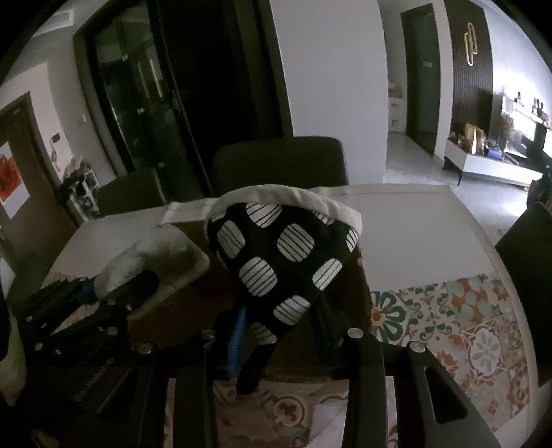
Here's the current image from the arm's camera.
Would the spot at 302,361 be more than 47 mm from the camera in this shot?

yes

Find the depth of the spot at 271,124. Give it in mm.

Estimated at 1282 mm.

What distance is the spot at 391,362 from the camera at? Give it in mm.

The camera is 62 mm from the spot at 391,362.

What distance is the spot at 146,205 from the camera at? Give it in mm.

Somewhere near 630 mm.

what's the real distance the spot at 351,195 to the spot at 391,362
Give it in mm.

I'd say 449 mm.

